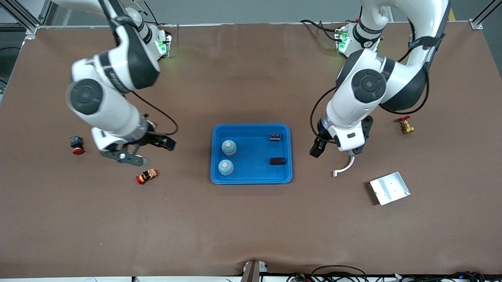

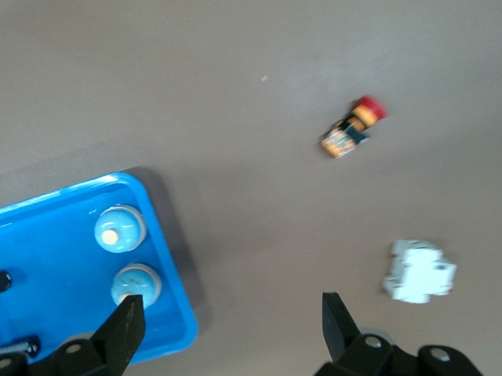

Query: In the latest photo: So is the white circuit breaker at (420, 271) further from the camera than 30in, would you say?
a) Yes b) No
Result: b
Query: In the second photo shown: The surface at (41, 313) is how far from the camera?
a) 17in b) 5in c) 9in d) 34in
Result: a
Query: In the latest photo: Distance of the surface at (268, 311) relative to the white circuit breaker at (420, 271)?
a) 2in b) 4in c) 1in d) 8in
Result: d
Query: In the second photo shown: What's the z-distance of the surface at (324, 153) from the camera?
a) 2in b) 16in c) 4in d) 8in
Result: b
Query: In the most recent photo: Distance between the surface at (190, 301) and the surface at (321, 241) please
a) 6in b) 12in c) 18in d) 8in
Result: d
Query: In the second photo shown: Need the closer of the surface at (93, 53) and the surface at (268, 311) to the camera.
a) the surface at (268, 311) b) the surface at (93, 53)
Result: b
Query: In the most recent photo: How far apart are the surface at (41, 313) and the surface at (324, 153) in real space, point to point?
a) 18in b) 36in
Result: a
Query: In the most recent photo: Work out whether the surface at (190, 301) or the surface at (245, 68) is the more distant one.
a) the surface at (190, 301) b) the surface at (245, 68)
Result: a
